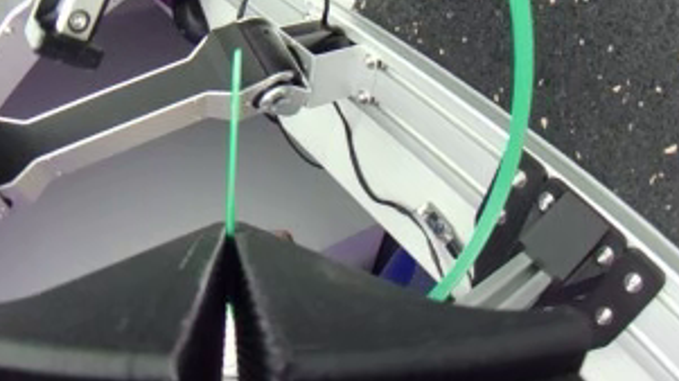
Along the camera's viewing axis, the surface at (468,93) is 16.2 inches out.
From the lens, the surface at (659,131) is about 11.5 inches away.
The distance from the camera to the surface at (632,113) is 12.0 inches.
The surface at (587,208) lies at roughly 12.7 inches from the camera.
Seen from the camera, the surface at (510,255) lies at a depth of 15.4 inches.
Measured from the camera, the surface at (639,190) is 12.5 inches away.
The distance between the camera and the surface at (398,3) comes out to 17.6 inches.
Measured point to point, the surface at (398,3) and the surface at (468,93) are 4.4 inches apart.
